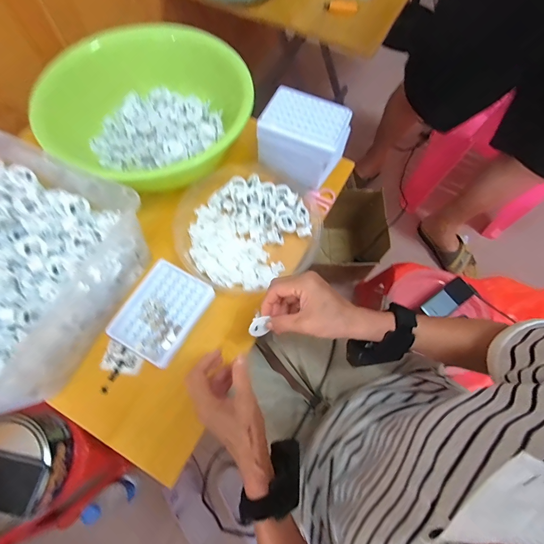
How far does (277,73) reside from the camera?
3.623 feet

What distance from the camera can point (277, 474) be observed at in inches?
13.42

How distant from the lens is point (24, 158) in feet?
1.43

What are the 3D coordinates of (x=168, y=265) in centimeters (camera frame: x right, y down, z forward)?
(-15.7, -0.9, 46.1)

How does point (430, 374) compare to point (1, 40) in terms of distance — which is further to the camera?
point (1, 40)

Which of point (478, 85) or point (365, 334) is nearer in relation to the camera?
point (365, 334)

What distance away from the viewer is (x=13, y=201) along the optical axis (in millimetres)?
447

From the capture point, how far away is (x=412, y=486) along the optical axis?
241mm

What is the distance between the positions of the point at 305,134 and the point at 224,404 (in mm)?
394

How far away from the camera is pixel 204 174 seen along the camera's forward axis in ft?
1.77

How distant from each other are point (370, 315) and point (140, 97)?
0.60 meters

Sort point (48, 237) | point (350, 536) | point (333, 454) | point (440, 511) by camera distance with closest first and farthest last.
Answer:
point (440, 511) < point (350, 536) < point (333, 454) < point (48, 237)

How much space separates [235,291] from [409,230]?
2.686 feet

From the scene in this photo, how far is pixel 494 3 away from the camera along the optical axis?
0.50 metres

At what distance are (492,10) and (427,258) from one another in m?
0.68

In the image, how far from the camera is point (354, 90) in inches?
46.90

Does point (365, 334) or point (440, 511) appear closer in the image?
point (440, 511)

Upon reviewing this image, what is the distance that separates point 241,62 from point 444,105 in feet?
1.76

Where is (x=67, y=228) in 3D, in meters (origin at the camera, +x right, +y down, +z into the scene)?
(-0.292, -0.062, 0.432)

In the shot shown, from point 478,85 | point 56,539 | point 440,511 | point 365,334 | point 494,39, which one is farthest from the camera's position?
point 56,539

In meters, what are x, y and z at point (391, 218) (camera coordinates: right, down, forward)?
(0.420, -0.188, 1.067)

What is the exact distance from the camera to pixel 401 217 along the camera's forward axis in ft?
3.47

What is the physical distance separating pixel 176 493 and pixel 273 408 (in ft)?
1.62
